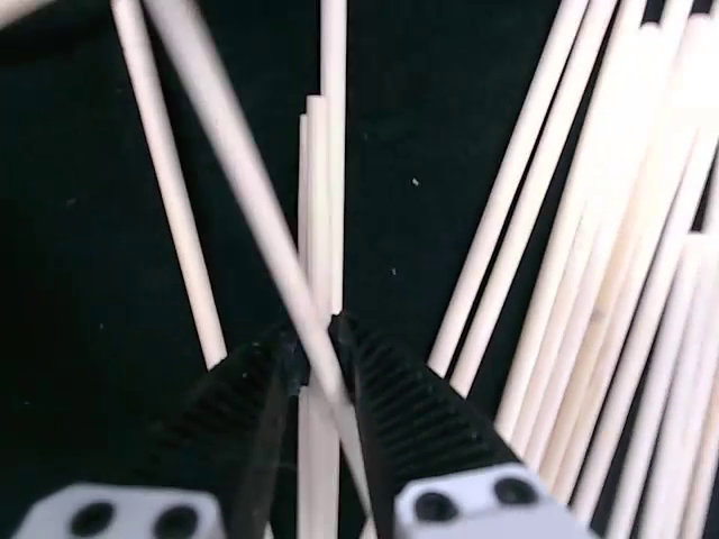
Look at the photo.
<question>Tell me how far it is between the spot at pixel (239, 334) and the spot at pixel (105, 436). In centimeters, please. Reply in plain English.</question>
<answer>As the crow flies, the spot at pixel (239, 334) to the spot at pixel (105, 436) is 4.9 centimeters.</answer>
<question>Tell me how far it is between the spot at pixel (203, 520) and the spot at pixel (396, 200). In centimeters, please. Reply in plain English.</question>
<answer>As the crow flies, the spot at pixel (203, 520) to the spot at pixel (396, 200) is 8.3 centimeters.</answer>
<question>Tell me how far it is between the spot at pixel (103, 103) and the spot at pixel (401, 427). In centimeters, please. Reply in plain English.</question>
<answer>As the crow flies, the spot at pixel (103, 103) to the spot at pixel (401, 427) is 9.8 centimeters.</answer>
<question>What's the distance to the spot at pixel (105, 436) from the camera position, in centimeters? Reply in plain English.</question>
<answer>The spot at pixel (105, 436) has a depth from the camera of 14.2 centimeters.</answer>
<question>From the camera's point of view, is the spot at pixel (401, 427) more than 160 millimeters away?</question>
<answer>no</answer>
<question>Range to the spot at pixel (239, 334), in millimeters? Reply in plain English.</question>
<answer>From the lens, the spot at pixel (239, 334) is about 136 millimeters away.</answer>
